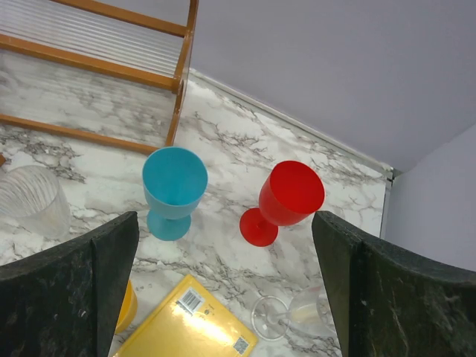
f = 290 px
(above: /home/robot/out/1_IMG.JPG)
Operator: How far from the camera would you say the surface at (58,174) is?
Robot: around 19.4 in
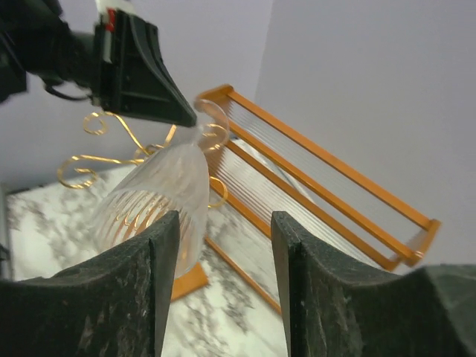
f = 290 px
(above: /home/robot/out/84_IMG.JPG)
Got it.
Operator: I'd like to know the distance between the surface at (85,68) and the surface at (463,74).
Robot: around 21.8 in
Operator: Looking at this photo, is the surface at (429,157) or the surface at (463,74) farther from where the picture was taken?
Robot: the surface at (429,157)
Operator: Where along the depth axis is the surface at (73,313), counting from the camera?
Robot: around 2.1 in
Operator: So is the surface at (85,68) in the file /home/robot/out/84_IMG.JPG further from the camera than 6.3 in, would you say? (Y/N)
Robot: Y
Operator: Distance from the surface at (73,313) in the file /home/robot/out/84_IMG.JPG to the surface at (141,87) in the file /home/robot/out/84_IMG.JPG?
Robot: around 11.3 in
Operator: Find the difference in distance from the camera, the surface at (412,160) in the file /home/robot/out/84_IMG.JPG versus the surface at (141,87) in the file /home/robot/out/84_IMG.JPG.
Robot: around 10.9 in
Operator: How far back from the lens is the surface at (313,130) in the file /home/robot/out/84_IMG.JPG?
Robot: around 31.4 in
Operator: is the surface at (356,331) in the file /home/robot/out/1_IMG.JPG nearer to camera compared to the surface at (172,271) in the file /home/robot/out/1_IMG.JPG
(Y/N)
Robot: Y
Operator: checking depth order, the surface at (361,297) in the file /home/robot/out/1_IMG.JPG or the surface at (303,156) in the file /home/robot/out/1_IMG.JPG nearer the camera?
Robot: the surface at (361,297) in the file /home/robot/out/1_IMG.JPG
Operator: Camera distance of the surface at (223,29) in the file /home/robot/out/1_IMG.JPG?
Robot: around 23.1 in
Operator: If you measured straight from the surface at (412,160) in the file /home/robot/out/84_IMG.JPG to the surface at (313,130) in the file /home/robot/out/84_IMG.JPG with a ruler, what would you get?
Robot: around 11.0 in
